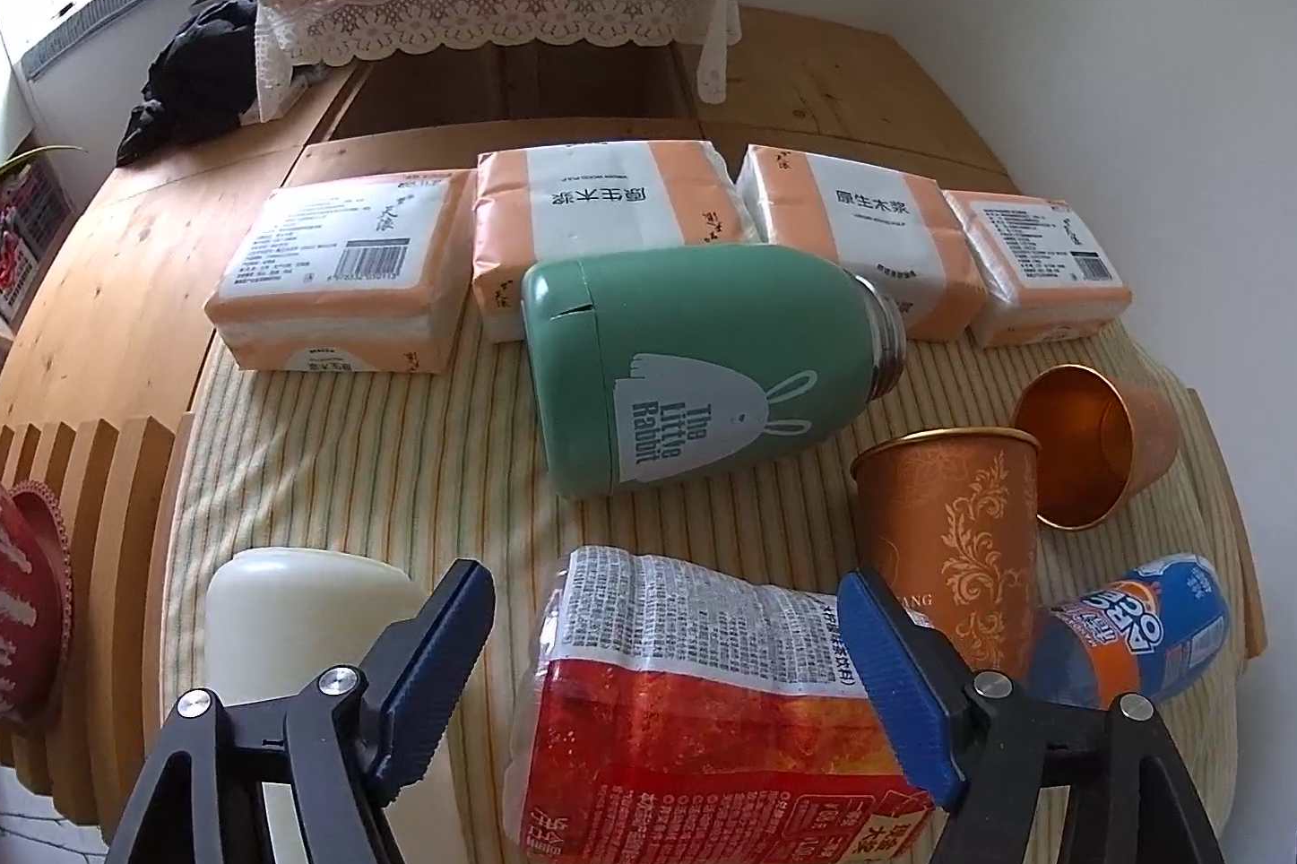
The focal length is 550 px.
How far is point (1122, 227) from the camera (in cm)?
69.2
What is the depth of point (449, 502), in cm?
19.0
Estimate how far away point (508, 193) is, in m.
0.206
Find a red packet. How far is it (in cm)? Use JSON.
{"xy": [709, 713], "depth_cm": 9.2}
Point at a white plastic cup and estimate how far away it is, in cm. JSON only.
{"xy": [306, 633], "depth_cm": 10.1}
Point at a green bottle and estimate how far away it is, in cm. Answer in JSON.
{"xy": [700, 364], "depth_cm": 14.6}
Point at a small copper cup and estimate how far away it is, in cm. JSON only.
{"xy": [1085, 444], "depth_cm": 20.7}
